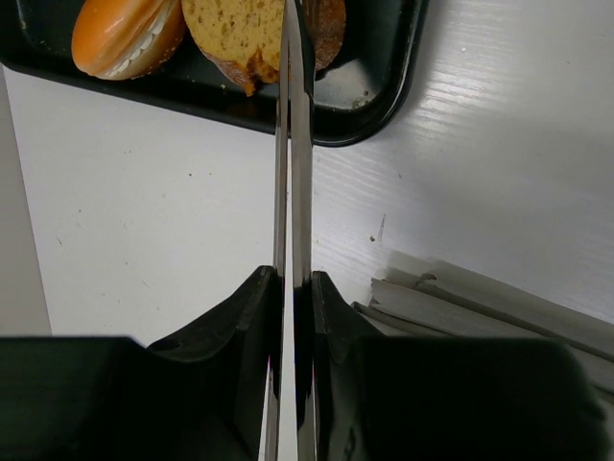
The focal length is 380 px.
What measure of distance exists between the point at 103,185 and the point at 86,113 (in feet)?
0.197

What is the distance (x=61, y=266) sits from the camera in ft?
1.332

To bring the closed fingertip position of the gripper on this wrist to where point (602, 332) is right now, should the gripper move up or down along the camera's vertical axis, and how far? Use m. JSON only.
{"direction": "down", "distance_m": 0.031}

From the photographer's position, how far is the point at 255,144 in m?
0.239

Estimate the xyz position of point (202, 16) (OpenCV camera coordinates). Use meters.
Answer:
(-0.054, -0.113, 0.194)

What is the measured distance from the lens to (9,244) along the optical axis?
1.305 feet

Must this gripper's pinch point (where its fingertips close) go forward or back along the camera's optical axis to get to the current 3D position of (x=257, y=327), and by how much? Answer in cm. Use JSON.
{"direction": "back", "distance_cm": 6.2}

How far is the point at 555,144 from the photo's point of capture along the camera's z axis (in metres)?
0.165

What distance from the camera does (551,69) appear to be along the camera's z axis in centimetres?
15.7

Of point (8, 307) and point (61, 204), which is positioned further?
point (8, 307)

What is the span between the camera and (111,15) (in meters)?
0.200

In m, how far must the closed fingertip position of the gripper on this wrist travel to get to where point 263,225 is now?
0.113

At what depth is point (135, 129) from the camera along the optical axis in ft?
0.935

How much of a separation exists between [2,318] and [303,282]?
0.456 metres

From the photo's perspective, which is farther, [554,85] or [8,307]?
[8,307]

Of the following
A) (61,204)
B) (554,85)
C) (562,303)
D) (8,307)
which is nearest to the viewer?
(554,85)

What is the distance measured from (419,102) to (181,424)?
0.181m

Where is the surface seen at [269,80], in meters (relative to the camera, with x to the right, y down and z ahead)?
(-0.020, -0.081, 0.197)

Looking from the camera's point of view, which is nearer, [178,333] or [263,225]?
[178,333]

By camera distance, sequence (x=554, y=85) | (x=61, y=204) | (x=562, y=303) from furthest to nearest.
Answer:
(x=61, y=204)
(x=562, y=303)
(x=554, y=85)

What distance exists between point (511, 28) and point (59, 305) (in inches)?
19.85

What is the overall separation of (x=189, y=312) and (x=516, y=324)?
0.826 ft

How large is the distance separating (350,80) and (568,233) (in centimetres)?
13.0

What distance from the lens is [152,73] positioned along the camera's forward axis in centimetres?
25.5

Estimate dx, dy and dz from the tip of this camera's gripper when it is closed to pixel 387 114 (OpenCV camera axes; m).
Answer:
(0.043, -0.072, 0.024)

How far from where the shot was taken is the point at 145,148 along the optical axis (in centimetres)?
28.7

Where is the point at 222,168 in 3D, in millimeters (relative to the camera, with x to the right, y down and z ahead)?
(-58, -45, 258)
